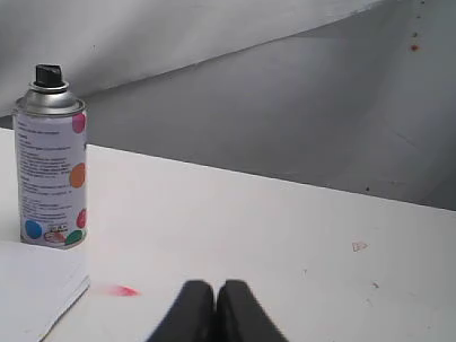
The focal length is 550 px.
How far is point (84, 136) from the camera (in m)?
0.490
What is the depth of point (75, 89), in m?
1.024
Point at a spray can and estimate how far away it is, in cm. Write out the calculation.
Position in the image: (47, 115)
Edge pixels: (47, 64), (51, 246)
Apparent size = √((51 - 47)² + (246 - 64)²) = 182 px
Real size ≈ 16.1 cm
Distance from the camera = focal length · real size / apparent size = 550 · 16.1 / 182 = 48.7 cm
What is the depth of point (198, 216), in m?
0.599
